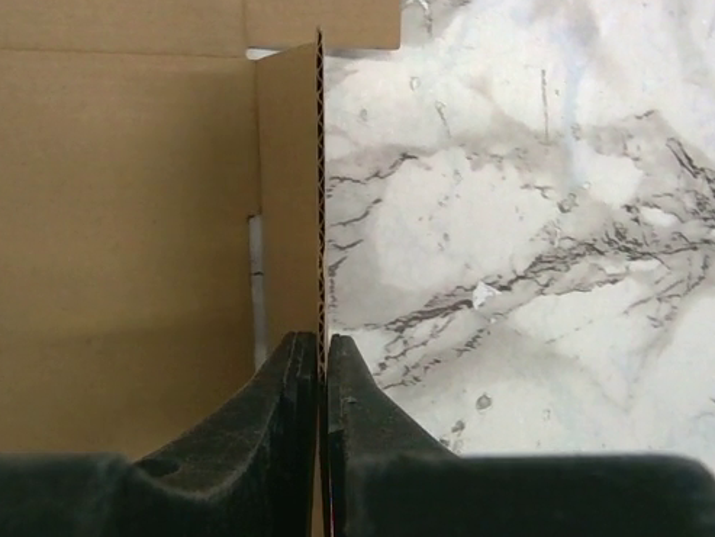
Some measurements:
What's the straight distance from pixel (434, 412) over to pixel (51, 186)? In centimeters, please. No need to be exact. Roughly 13 centimeters in a straight line.
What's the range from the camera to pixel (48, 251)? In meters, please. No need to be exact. Roughly 0.15 meters.
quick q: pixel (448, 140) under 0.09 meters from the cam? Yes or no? no
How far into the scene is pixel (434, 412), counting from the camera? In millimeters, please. About 205 millimeters from the camera.
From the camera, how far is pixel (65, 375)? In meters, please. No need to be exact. 0.15 meters or so.
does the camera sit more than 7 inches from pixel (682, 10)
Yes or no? yes
